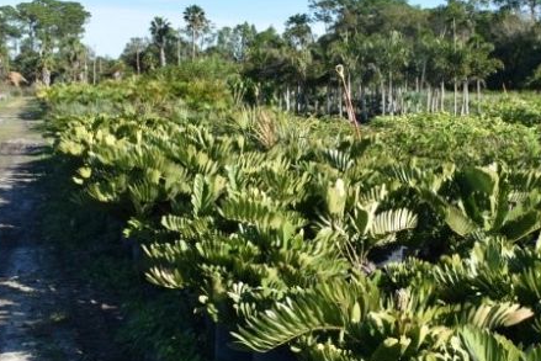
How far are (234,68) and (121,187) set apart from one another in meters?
46.2

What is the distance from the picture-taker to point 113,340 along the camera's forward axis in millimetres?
7463

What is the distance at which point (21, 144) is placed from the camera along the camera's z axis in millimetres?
24635

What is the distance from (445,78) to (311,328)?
117 ft

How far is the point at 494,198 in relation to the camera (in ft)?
21.9

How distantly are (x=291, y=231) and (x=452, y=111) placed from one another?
29146mm

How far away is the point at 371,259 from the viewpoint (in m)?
7.55

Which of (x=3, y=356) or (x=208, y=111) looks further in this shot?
(x=208, y=111)

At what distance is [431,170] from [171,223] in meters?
2.35

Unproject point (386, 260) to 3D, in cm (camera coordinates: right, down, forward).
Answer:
(96, 66, 760)

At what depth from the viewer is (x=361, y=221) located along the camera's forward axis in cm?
680

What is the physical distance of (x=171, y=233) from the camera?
25.8 feet

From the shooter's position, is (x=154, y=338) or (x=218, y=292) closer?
(x=218, y=292)

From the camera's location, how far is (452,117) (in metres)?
21.2

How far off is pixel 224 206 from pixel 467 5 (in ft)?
230

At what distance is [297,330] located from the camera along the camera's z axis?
4.52 m

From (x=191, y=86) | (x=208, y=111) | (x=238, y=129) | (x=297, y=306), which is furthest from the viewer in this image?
(x=191, y=86)

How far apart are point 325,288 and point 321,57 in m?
37.1

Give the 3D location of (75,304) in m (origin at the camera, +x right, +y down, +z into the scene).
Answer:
(-1.71, 1.11, 8.54)

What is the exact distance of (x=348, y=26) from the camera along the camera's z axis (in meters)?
67.4

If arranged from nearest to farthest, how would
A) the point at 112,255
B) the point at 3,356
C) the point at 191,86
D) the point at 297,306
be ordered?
the point at 297,306 → the point at 3,356 → the point at 112,255 → the point at 191,86

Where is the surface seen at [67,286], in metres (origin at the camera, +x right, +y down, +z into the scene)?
(-1.93, 1.02, 9.24)
